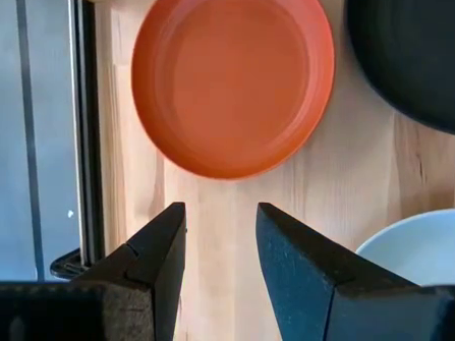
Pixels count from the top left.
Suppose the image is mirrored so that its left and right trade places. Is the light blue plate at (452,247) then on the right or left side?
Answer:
left
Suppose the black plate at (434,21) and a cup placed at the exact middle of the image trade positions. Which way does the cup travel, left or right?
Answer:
right
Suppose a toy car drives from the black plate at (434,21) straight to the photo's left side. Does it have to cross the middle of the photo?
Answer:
yes
